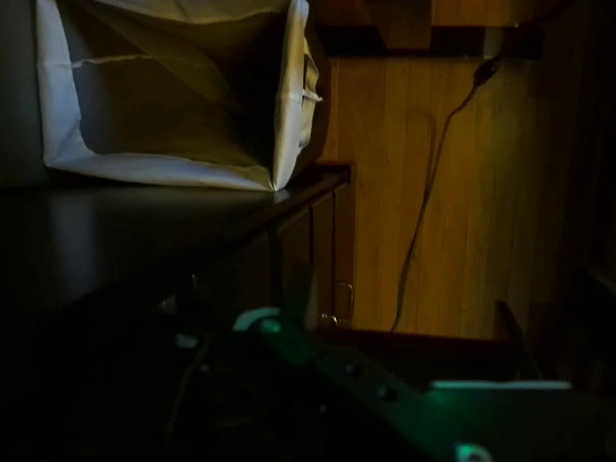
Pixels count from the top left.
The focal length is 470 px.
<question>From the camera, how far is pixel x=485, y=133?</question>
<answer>123.2 cm, roughly.</answer>
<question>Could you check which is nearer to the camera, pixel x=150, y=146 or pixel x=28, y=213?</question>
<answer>That's pixel x=28, y=213.</answer>
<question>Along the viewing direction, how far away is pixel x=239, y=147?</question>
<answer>Its depth is about 103.5 cm.</answer>
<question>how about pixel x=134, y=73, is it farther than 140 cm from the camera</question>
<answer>no</answer>
